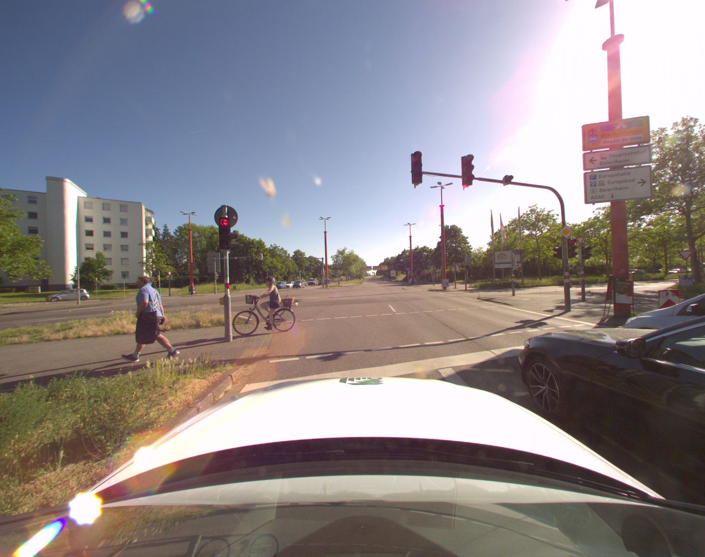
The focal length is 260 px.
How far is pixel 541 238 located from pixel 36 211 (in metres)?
87.4

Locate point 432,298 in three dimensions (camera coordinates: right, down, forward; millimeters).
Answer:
(5492, 1540, 19349)

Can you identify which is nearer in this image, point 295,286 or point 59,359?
point 59,359

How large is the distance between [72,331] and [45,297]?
49404 millimetres

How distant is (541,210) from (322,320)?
38605 mm

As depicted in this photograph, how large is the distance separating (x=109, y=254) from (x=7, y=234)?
882 inches

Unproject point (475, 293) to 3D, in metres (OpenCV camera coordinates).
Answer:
(10.65, 1.44, 23.82)

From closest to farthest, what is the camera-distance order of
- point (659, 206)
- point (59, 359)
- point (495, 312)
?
point (59, 359) → point (495, 312) → point (659, 206)

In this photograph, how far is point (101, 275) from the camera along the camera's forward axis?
43.9 meters

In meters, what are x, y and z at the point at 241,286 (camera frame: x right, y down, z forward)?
(-28.20, 2.29, 63.99)

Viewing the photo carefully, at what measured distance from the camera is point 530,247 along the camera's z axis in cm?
3658

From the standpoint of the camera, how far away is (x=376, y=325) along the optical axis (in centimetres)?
883

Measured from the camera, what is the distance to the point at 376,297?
2083 centimetres

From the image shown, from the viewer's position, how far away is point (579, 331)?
2862 millimetres

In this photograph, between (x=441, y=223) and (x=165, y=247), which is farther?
(x=165, y=247)

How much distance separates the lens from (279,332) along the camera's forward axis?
7.96 meters

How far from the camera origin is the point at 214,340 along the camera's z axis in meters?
7.06

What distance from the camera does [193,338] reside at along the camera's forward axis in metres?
7.40

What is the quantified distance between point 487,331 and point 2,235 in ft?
177

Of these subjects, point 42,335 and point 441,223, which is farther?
point 441,223

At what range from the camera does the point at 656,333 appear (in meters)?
1.94

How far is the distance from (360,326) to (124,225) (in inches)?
2722

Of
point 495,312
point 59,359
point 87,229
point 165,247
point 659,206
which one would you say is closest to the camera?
point 59,359
